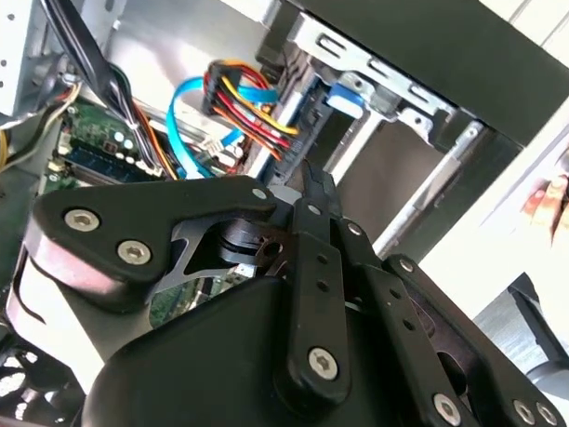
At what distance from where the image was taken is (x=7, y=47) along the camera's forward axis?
15.2 centimetres

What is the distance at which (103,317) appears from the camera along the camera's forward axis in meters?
0.07

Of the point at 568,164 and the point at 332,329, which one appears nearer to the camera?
the point at 332,329

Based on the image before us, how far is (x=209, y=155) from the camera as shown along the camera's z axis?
0.962 feet

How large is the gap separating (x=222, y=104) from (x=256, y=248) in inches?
3.29

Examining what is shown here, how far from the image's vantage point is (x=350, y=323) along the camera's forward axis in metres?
0.09

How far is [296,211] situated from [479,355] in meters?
0.06

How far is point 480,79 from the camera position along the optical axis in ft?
0.51

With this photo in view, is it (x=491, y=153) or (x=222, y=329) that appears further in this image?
(x=491, y=153)

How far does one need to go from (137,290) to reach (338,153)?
143 millimetres

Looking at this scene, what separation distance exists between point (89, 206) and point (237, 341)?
41mm

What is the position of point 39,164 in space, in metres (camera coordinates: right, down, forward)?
(-0.232, -0.047, 0.345)

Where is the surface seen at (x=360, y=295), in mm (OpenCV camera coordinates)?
(20, 22, 99)

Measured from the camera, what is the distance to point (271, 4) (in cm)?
14.2

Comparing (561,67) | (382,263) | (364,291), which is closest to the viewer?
(364,291)

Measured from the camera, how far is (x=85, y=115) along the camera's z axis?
0.31 metres

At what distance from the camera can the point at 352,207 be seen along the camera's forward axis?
0.30 m

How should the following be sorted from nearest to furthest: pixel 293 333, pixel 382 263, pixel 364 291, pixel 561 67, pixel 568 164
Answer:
pixel 293 333 → pixel 364 291 → pixel 382 263 → pixel 561 67 → pixel 568 164

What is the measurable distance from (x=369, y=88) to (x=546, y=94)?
76mm

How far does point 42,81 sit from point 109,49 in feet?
0.24

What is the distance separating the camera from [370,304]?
9.2cm

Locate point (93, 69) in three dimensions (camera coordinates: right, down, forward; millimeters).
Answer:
(-106, -80, 201)

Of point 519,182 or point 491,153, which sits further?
point 519,182
